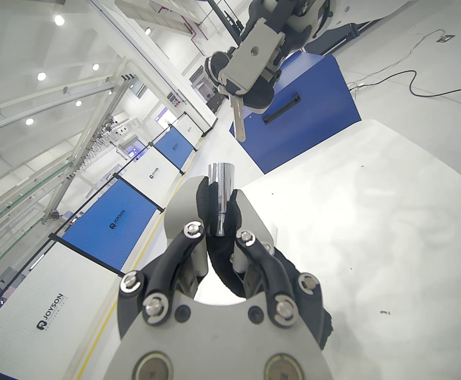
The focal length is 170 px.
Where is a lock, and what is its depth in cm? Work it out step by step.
Location: (219, 194)
Edge pixels: (221, 162), (221, 236)
Apparent size = 236 − 162 = 74 px
True size ≈ 5.2 cm
Distance = focal length × true size / apparent size = 170 × 5.2 / 74 = 11.9 cm
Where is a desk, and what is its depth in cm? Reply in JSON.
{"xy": [361, 215], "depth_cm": 33.5}
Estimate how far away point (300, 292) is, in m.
0.07
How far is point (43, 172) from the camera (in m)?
4.48
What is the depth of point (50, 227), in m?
4.44
